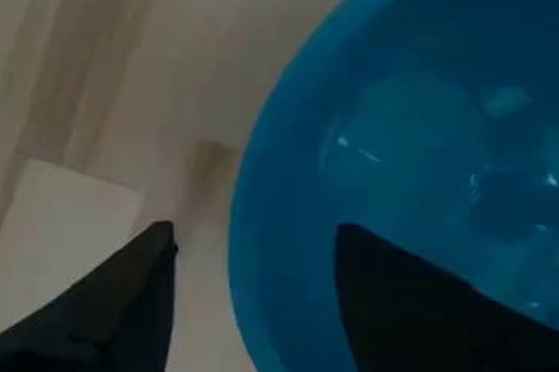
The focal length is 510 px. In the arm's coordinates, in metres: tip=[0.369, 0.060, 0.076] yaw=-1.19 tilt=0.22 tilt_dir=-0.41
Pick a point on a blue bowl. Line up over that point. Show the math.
Blue bowl: pixel (490, 117)
Spot straight below the gripper: (243, 213)
Gap right in the picture: about 0.096 m
Gap up in the picture: about 0.020 m
Picture right, in the arm's axes = (cos(yaw), sin(yaw)) = (cos(-1.19), sin(-1.19)) = (0.372, -0.928)
Picture up, in the arm's axes = (-sin(yaw), cos(yaw)) = (0.928, 0.372)
Move = gap right * picture right + gap up * picture up = 0.096 * (0.372, -0.928) + 0.020 * (0.928, 0.372) = (0.054, -0.082) m
Target = tip + move = (0.369, 0.060) + (0.054, -0.082) = (0.423, -0.022) m
Length of the move = sqrt(0.054^2 + (-0.082)^2) = 0.098 m
Lined up already (within 0.02 m)? 0.098 >= 0.02, so no
